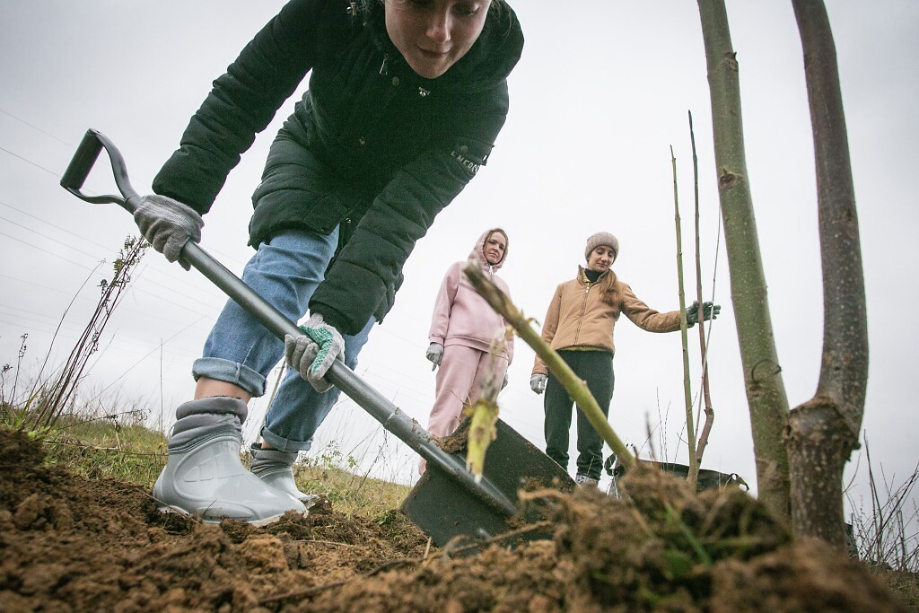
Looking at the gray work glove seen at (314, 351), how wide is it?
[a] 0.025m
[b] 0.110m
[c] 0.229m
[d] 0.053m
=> b
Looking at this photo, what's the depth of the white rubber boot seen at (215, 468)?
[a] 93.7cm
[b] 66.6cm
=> a
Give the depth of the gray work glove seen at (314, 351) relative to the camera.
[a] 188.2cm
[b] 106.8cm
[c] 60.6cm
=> b
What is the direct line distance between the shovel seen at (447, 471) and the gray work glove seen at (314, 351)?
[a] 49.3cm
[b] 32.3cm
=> b
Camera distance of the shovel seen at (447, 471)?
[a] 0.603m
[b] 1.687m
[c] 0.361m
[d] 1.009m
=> d
